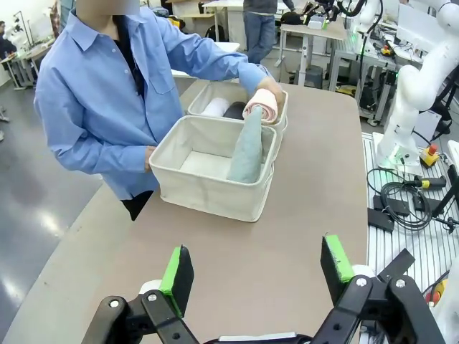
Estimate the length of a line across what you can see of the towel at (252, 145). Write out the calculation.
True size ≈ 6.6 cm
Endpoints: (237, 141), (262, 148)
Size in pixels = sqrt((262 - 237)^2 + (148 - 141)^2) = 26 px
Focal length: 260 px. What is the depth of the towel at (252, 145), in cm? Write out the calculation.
Distance from the camera = focal length * true size / size in pixels = 260 * 6.6 / 26 = 66.0 cm
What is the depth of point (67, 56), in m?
0.50
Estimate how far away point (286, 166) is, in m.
0.77
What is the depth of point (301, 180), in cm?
73.2
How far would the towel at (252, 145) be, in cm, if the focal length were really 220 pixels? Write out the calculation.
Distance from the camera = focal length * true size / size in pixels = 220 * 6.6 / 26 = 55.8 cm
